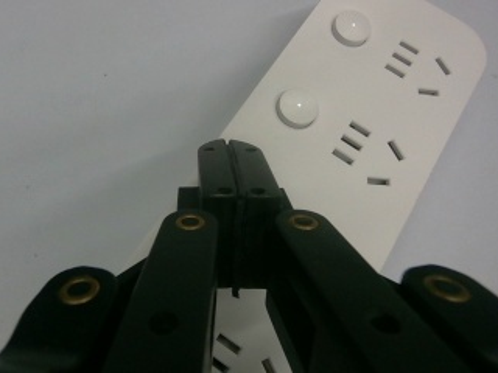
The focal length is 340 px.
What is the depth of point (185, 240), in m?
0.070
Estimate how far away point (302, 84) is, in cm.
12.5
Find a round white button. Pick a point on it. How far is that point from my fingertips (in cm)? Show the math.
Where the fingertips would meet: pixel (218, 172), depth ≈ 10.8 cm
Round white button: pixel (296, 103), depth ≈ 12.0 cm
Forward = object depth − fingertip depth = 12.0 − 10.8 = 1.2 cm
Right of the fingertips ≈ 2.8 cm
Down from the fingertips ≈ -2.5 cm
Total distance = √(forward² + right² + down²) = √(1.2² + 2.8² + (-2.5)²) = 3.9 cm
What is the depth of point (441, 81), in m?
0.127
